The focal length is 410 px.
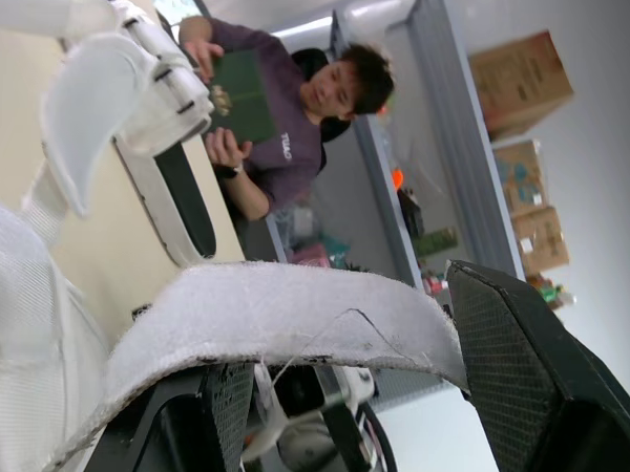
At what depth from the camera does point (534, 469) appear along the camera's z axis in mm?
62

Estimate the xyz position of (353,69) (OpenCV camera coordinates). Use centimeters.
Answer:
(10.9, -47.3, 117.5)

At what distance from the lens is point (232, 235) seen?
22.72 inches

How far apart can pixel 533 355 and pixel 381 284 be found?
0.111ft

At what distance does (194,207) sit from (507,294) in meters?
0.345

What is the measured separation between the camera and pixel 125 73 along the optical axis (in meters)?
0.162

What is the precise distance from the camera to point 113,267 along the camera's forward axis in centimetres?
27.4

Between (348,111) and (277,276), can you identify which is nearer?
(277,276)

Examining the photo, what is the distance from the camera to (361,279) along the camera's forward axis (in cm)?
8.7

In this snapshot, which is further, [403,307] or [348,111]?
[348,111]

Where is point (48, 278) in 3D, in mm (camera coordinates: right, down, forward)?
(-80, 13, 123)

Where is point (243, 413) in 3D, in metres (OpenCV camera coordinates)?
(-0.015, 0.037, 0.084)

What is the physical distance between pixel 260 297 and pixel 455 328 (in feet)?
0.154

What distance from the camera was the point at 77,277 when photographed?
0.231m

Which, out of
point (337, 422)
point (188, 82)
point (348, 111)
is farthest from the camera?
point (348, 111)

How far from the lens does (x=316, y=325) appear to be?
7.2 cm

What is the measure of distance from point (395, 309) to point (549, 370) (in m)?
0.031

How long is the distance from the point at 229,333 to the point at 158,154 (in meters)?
0.302

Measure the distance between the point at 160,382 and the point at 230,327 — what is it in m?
0.014

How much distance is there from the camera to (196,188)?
407mm

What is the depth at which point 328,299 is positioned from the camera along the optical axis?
0.078 metres

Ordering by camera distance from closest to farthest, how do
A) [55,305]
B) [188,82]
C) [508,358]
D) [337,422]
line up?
[508,358] < [55,305] < [337,422] < [188,82]
